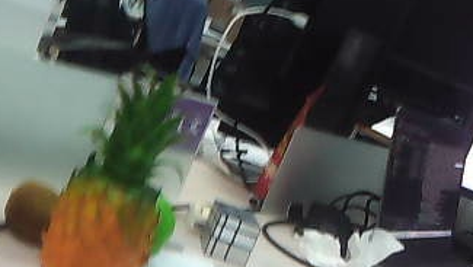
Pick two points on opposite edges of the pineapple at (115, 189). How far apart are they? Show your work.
Real size ≈ 8.2 cm
Edge pixels: (73, 174), (155, 205)
Size in pixels = sqrt((155 - 73)^2 + (205 - 174)^2) = 88 px
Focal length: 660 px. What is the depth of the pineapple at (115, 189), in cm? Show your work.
Depth = focal length * real size / size in pixels = 660 * 8.2 / 88 = 61.5 cm
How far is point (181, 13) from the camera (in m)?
3.647
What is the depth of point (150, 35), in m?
3.627
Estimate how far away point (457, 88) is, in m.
1.604
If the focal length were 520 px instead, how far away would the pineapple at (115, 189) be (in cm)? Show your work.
Depth = focal length * real size / size in pixels = 520 * 8.2 / 88 = 48.5 cm
